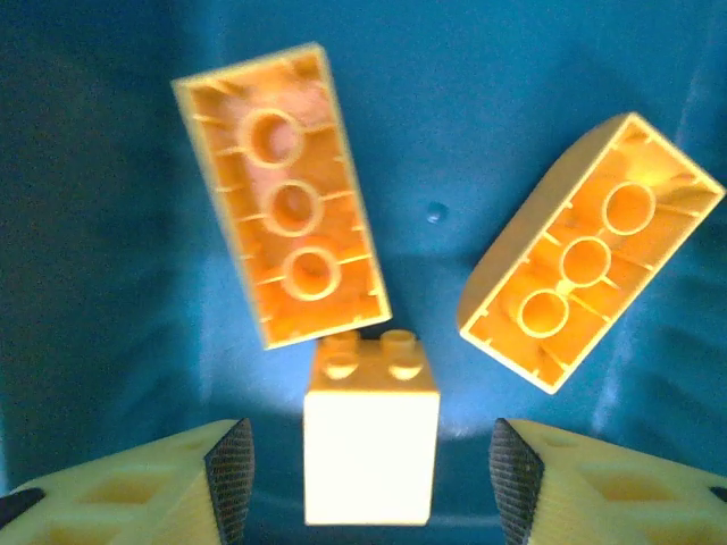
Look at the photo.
1. Up or down: where is the dark teal bowl seen at column 103, row 169 in the image relative to the small yellow brick seen at column 372, row 443?
Up.
2. Which direction, right or left, gets the small yellow brick seen at column 372, row 443 over to the dark teal bowl seen at column 103, row 169?
Left.
3. would the gripper's fingertips end up short of the dark teal bowl seen at column 103, row 169 after going 3 centimetres forward?
Nope.
